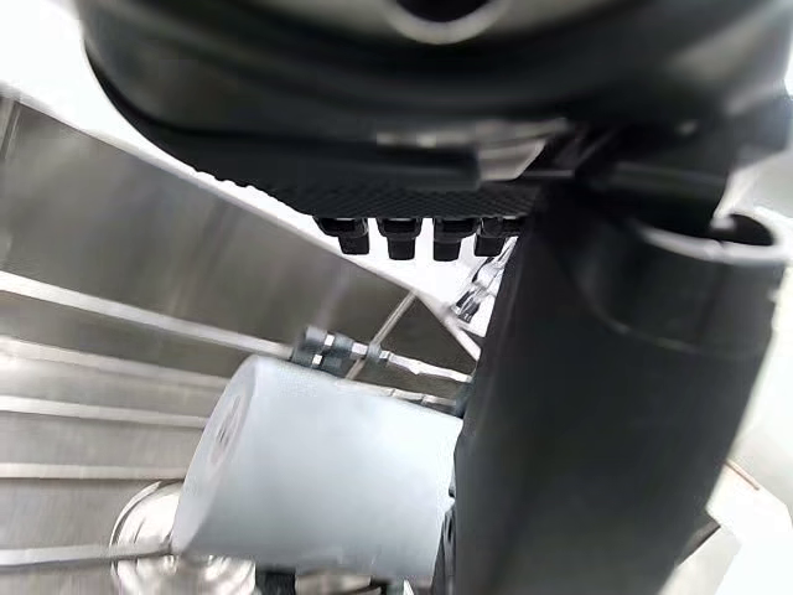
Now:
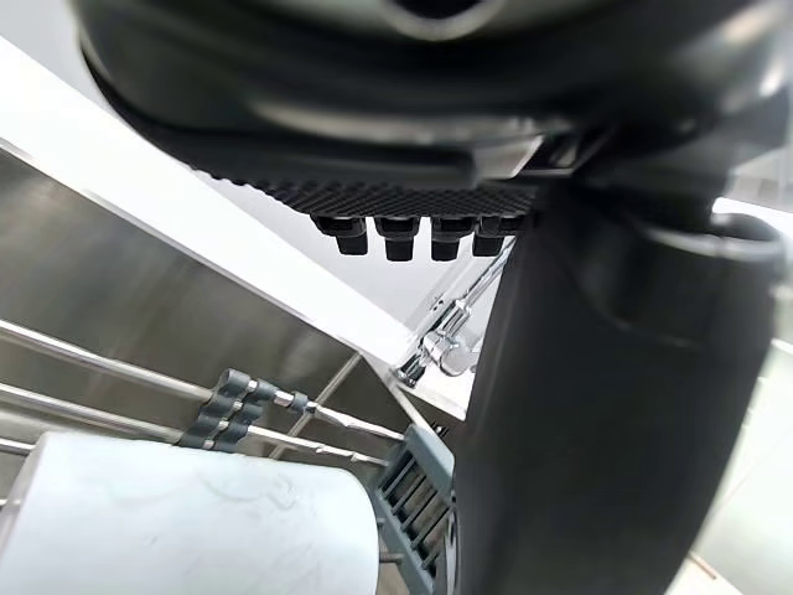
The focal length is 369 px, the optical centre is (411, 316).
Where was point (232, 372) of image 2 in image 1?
[309, 330]
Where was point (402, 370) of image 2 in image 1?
[457, 305]
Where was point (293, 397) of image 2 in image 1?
[366, 349]
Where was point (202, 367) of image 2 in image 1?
[259, 315]
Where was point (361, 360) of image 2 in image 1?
[415, 299]
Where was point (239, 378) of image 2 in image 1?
[317, 336]
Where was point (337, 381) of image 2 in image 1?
[393, 320]
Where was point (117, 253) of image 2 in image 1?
[157, 202]
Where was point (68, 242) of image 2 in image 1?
[105, 194]
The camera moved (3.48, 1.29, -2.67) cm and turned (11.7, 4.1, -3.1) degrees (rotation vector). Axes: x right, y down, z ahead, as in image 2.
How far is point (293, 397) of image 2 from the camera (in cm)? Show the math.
In image 1: (366, 349)
Lens distortion: small
Without the rotation = (366, 349) rotated by (-11.7, -4.1, 3.1) degrees = (333, 425)
Parallax in x = 333 - 293 = 40 px
Pixels from centre = 333 - 411 = -78 px
Depth = (focal length × move right - pixels from centre × move ahead) / parallax = (369 × 3.48 - (-78) × (-2.67)) / 40 = (1284.12 - 208.26) / 40 = 1075.86 / 40 = 26.9 cm
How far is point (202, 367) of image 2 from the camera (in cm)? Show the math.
In image 1: (259, 315)
Lens distortion: small
Without the rotation = (259, 315) rotated by (-11.7, -4.1, 3.1) degrees = (222, 383)
Parallax in x = 222 - 202 = 20 px
Pixels from centre = 222 - 411 = -189 px
Depth = (focal length × move right - pixels from centre × move ahead) / parallax = (369 × 3.48 - (-189) × (-2.67)) / 20 = (1284.12 - 504.63) / 20 = 779.49 / 20 = 39.0 cm
